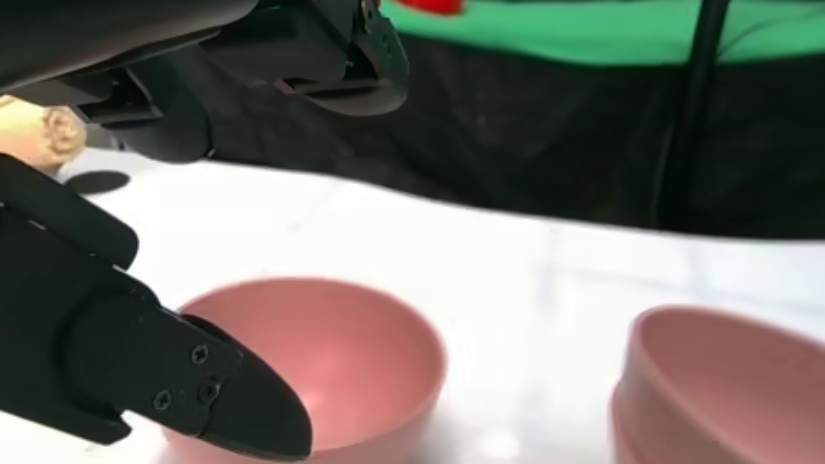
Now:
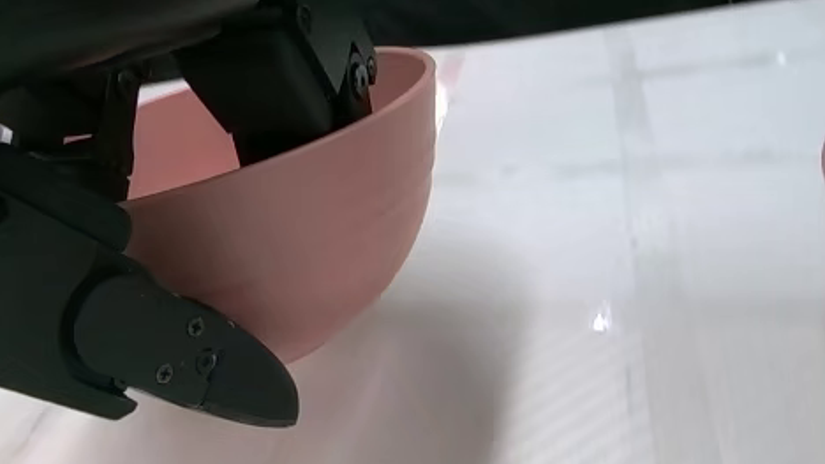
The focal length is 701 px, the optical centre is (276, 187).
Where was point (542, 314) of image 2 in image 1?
[456, 428]
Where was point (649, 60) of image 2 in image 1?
[570, 257]
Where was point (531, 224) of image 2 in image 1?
[462, 365]
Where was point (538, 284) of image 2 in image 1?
[458, 408]
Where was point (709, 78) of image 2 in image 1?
[605, 285]
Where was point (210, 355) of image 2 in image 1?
on the gripper
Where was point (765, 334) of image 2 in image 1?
out of view
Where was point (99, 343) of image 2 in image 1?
on the gripper
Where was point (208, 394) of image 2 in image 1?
on the gripper
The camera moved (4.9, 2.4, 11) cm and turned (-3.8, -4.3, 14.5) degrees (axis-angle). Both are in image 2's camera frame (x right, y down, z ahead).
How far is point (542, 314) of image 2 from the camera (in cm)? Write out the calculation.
Same point in image 1: (456, 428)
Lens distortion: small
Corrected for the turn = (456, 428) rotated by (3.8, 4.3, -14.5) degrees = (559, 324)
Parallax in x = 559 - 542 = 17 px
Pixels from centre = 559 - 276 = 283 px
Depth = (focal length · move right - pixels from centre · move ahead) / parallax = (701 · 4.9 - 283 · 11) / 17 = (3434.9 - 3113) / 17 = 321.9 / 17 = 18.9 cm
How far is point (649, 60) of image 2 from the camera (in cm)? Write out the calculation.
Same point in image 1: (570, 257)
Lens distortion: small
Corrected for the turn = (570, 257) rotated by (3.8, 4.3, -14.5) degrees = (636, 127)
Parallax in y = 127 - 60 = 67 px
Pixels from centre = 127 - 187 = -60 px
Depth = (focal length · move down - pixels from centre · move ahead) / parallax = (701 · 2.4 - (-60) · 11) / 67 = (1682.4 - (-660)) / 67 = 2342.4 / 67 = 35.0 cm
